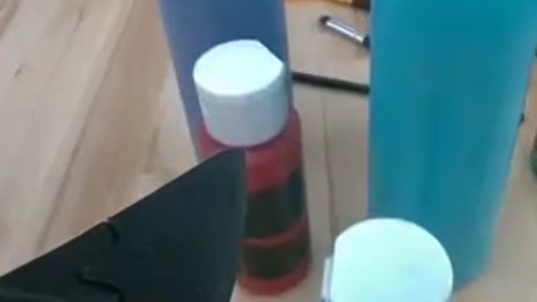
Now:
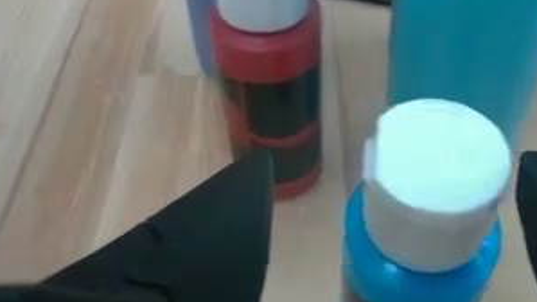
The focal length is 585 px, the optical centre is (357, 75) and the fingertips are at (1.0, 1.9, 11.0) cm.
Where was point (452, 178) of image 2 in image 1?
[401, 295]
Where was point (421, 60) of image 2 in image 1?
[394, 167]
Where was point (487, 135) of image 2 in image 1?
[433, 253]
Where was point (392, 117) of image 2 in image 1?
[349, 236]
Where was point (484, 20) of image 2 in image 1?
[443, 132]
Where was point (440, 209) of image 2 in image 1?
out of view
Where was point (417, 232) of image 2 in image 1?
out of view
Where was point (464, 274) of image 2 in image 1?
out of view
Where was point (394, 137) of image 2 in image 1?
[349, 256]
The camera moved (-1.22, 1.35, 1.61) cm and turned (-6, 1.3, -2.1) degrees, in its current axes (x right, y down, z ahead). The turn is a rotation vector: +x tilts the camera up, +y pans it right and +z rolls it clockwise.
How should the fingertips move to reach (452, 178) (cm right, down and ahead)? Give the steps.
Same point in image 1: (401, 295)
Lens distortion: small
Corrected for the turn = (401, 295) rotated by (6, -1.3, 2.1) degrees = (380, 228)
Parallax in x = 380 - 452 = -72 px
Pixels from centre = 380 - 357 = 23 px
Depth = (focal length · move right - pixels from centre · move ahead) / parallax = (585 · (-1.22) - 23 · 1.61) / (-72) = (-713.7 - 37.03) / (-72) = -750.73 / (-72) = 10.4 cm
Right of the camera = (x - centre x) · depth / focal length = (452 - 357) · 10.4 / 585 = 1.7 cm
Down from the camera = (y - centre y) · depth / focal length = (178 - 75) · 10.4 / 585 = 1.8 cm
Offset = (right, down, depth) - fingertips = (1.7, 1.8, 10.4) - (1.0, 1.9, 11.0) = (0.7, -0.1, -0.6) cm
Between the fingers? yes
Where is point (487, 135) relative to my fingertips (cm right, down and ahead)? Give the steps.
Same point in image 1: (433, 253)
Lens distortion: small
Corrected for the turn = (433, 253) rotated by (6, -1.3, 2.1) degrees = (412, 190)
Parallax in x = 412 - 487 = -75 px
Pixels from centre = 412 - 357 = 55 px
Depth = (focal length · move right - pixels from centre · move ahead) / parallax = (585 · (-1.22) - 55 · 1.61) / (-75) = (-713.7 - 88.55) / (-75) = -802.25 / (-75) = 10.7 cm
Right of the camera = (x - centre x) · depth / focal length = (487 - 357) · 10.7 / 585 = 2.4 cm
Down from the camera = (y - centre y) · depth / focal length = (135 - 75) · 10.7 / 585 = 1.1 cm
Offset = (right, down, depth) - fingertips = (2.4, 1.1, 10.7) - (1.0, 1.9, 11.0) = (1.4, -0.8, -0.3) cm
Between the fingers? yes
